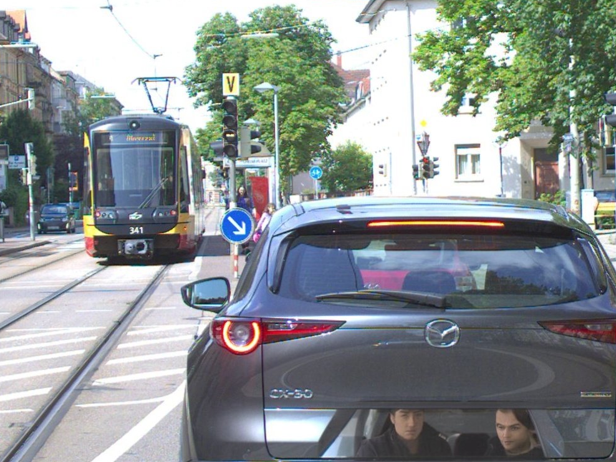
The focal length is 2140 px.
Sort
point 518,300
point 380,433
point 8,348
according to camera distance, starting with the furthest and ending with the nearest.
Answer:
1. point 8,348
2. point 518,300
3. point 380,433

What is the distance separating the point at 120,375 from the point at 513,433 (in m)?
11.5

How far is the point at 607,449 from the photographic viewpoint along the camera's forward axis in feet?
23.1

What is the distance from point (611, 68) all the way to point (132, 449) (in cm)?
3528

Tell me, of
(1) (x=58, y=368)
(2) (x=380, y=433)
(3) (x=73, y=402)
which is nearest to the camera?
(2) (x=380, y=433)

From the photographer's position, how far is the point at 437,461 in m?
7.09

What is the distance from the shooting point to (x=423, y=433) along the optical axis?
7064mm

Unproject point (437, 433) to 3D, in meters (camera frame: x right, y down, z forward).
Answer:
(0.43, 0.67, 7.08)

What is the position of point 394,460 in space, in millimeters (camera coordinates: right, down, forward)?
(293, 771, 7215)

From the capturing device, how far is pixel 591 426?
6.96 meters

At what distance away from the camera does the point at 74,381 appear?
1784cm

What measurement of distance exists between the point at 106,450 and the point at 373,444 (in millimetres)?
6374

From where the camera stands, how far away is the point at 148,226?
160 ft

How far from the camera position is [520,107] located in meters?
76.0

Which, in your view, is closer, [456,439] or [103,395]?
[456,439]

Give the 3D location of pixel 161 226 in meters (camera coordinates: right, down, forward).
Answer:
(-3.33, -0.12, 48.81)

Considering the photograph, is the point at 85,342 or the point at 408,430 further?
the point at 85,342

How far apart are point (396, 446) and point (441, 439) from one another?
156mm

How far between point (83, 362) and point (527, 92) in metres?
56.8

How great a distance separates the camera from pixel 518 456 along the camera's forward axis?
7.15 meters

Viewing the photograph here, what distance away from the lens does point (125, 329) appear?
2461 centimetres

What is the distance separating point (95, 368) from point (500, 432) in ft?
40.5
